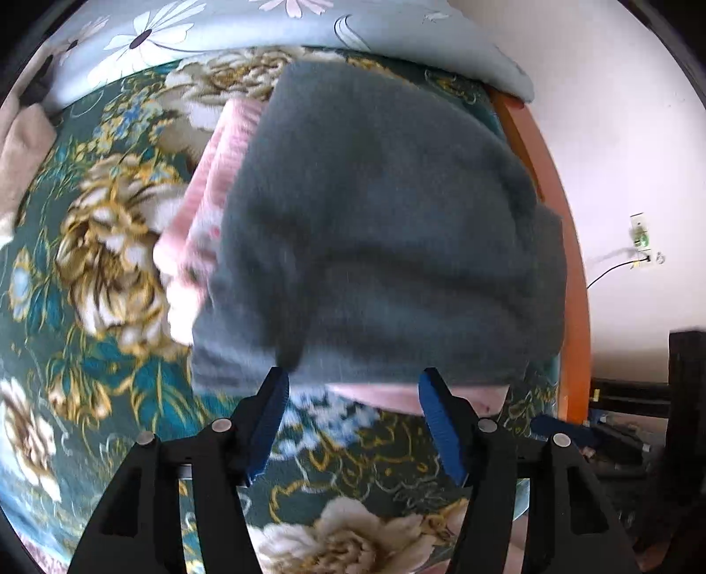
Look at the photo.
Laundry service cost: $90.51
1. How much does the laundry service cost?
$90.51
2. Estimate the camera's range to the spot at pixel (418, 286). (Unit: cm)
It's roughly 13.8 cm from the lens.
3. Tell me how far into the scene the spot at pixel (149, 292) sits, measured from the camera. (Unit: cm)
About 18.4 cm from the camera.
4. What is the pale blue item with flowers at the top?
It looks like a pillow.
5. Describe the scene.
A two-fingered gripper is positioned over a bed covered with a dark green floral fabric. Grey and pink fabric items lie on the bed, with a pale blue flower-patterned pillow at the top. On the right are a wooden bed edge and a pale wall with an outlet.
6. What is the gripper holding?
Nothing that can be seen; its fingers are open.
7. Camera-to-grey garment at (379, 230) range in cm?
13.3 cm, roughly.
